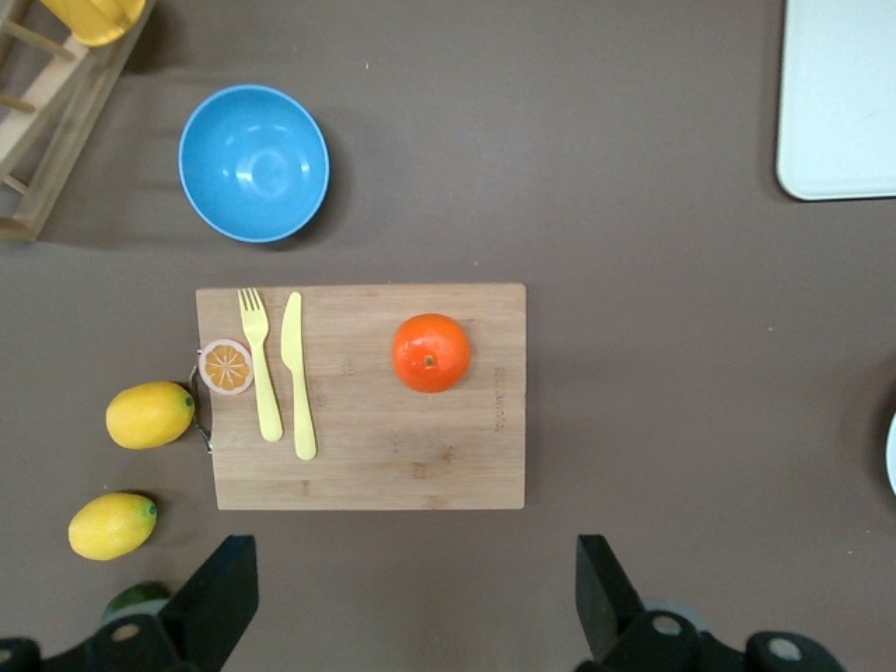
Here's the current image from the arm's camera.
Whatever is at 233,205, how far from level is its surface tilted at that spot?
45°
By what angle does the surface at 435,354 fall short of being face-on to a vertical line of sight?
5°
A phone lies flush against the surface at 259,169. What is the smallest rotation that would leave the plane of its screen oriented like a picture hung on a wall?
83°
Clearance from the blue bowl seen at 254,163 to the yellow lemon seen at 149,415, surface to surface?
161 millimetres
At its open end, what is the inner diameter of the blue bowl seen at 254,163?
124 millimetres
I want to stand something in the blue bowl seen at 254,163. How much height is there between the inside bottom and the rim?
42 millimetres
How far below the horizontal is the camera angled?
81°
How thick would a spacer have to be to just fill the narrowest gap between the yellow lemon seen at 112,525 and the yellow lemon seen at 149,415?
66 millimetres
